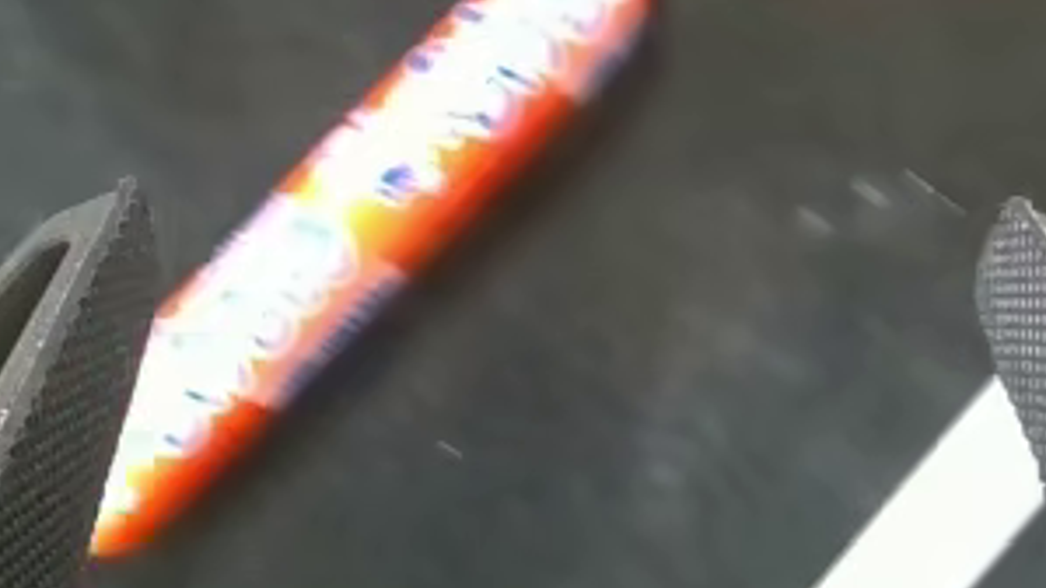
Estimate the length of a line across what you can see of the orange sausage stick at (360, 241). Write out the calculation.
True size ≈ 3.2 cm
Edge pixels: (290, 172), (402, 283)
Apparent size = √((402 - 290)² + (283 - 172)²) = 158 px
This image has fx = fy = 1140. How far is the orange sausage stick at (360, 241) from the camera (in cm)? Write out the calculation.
Depth = focal length × true size / apparent size = 1140 × 3.2 / 158 = 23.1 cm
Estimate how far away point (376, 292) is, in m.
0.234
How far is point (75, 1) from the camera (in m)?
0.275
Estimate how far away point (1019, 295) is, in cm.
11.8
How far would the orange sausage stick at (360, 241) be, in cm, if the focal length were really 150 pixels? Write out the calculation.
Depth = focal length × true size / apparent size = 150 × 3.2 / 158 = 3.0 cm
